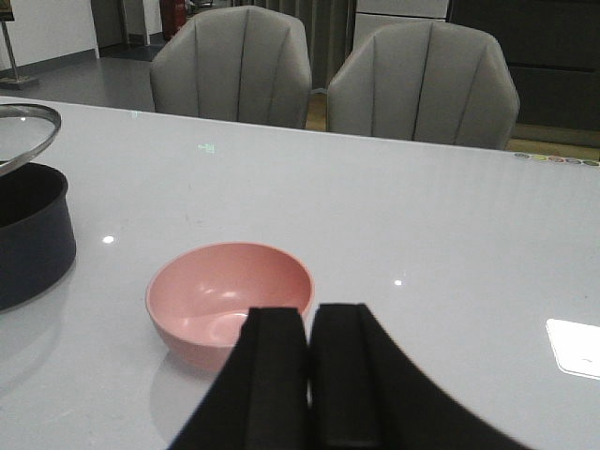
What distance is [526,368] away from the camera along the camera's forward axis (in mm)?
386

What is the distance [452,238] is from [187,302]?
330mm

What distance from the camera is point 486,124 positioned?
1151mm

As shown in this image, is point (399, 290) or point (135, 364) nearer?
point (135, 364)

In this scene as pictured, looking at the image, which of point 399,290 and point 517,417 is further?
point 399,290

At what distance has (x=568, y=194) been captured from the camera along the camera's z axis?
686 mm

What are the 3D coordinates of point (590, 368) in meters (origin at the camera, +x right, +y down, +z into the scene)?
(0.244, 0.129, 0.388)

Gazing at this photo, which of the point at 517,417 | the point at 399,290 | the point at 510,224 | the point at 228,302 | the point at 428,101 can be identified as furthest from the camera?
the point at 428,101

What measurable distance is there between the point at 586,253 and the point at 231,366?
578 millimetres

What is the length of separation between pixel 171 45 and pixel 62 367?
1.132 m

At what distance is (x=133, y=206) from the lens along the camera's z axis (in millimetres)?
603

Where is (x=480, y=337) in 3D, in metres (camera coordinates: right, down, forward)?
(0.164, 0.110, 0.416)

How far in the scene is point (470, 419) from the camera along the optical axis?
0.233 feet

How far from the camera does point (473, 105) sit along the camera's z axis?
1.176 meters

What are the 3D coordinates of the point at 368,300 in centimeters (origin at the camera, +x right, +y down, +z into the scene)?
(7.0, 8.5, 45.6)

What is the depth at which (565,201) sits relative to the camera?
2.179 feet

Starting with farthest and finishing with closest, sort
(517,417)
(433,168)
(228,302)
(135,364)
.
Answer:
(433,168), (228,302), (135,364), (517,417)

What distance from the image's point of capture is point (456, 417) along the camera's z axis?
0.234 ft

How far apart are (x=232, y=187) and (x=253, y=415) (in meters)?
0.607

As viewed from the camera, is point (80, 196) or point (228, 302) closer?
point (228, 302)

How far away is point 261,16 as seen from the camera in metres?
1.345

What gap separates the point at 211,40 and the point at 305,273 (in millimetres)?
1138

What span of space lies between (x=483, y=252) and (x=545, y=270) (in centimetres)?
6.5
